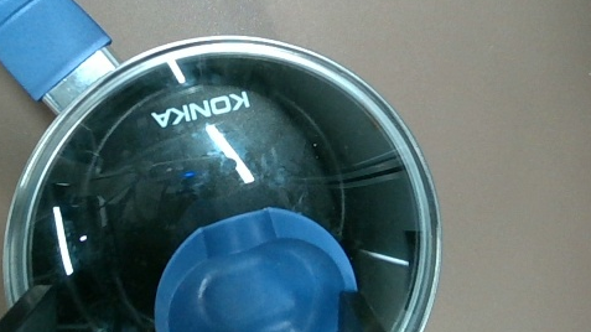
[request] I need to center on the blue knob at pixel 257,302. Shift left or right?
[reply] Right
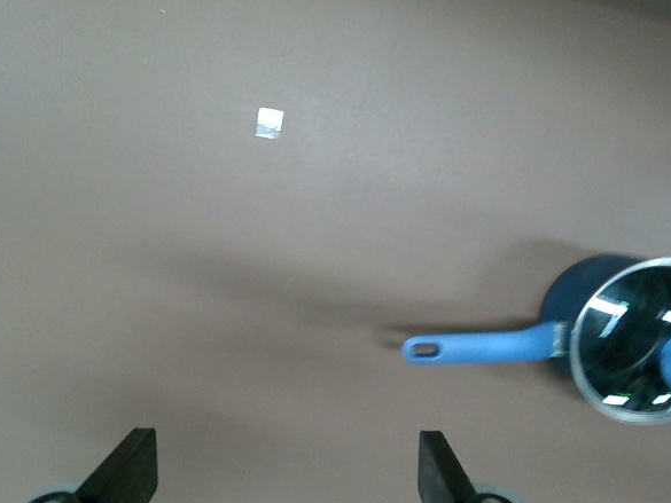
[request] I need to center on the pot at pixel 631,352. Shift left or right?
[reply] Right
